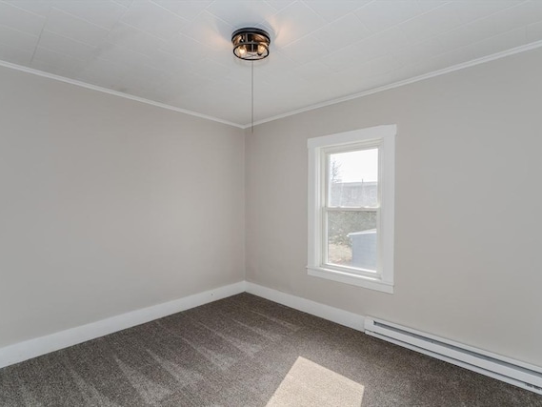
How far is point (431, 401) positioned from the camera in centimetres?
194

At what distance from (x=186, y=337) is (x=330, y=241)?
6.30ft

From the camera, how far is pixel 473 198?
232 centimetres

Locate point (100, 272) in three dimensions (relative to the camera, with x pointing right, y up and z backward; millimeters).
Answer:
(-1767, -711, -2965)

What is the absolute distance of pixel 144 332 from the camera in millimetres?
3040

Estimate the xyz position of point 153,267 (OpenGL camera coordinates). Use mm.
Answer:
(-1385, -756, -3371)

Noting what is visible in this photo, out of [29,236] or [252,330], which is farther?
[252,330]

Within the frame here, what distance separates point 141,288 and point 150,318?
381mm

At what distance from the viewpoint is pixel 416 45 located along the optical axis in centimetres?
208

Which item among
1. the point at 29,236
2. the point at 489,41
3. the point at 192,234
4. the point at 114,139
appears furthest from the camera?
the point at 192,234

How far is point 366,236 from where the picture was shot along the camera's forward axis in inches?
122

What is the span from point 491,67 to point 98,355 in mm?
4176

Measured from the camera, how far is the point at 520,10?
1680 mm

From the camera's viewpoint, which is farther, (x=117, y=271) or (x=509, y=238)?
(x=117, y=271)

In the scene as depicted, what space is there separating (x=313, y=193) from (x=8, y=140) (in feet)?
9.76

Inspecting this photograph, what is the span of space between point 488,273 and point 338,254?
1.47 m

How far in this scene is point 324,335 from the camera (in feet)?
9.60

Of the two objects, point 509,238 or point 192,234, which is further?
point 192,234

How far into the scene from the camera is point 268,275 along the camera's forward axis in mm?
4037

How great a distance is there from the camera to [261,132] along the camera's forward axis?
409 cm

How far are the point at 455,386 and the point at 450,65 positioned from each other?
8.45 ft

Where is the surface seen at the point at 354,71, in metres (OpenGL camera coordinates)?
(0.76, 1.18, -2.52)

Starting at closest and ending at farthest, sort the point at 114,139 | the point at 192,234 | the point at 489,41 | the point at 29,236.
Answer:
1. the point at 489,41
2. the point at 29,236
3. the point at 114,139
4. the point at 192,234
